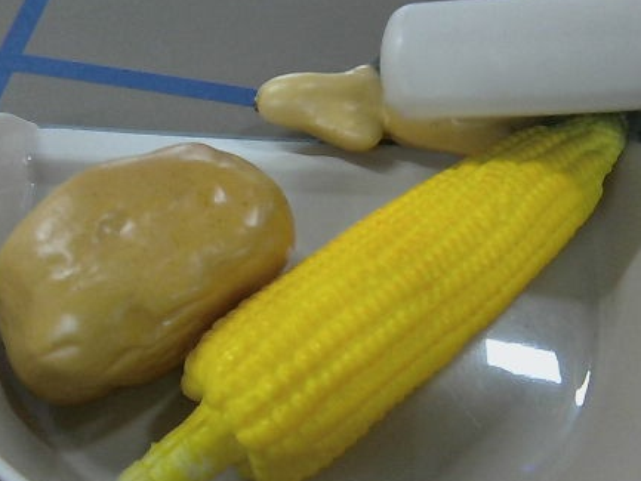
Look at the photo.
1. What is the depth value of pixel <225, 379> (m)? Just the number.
0.171
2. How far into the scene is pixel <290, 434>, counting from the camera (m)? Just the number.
0.171
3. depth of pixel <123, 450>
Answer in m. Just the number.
0.203
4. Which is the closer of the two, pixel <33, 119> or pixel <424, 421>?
pixel <424, 421>
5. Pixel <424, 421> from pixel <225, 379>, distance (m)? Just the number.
0.075
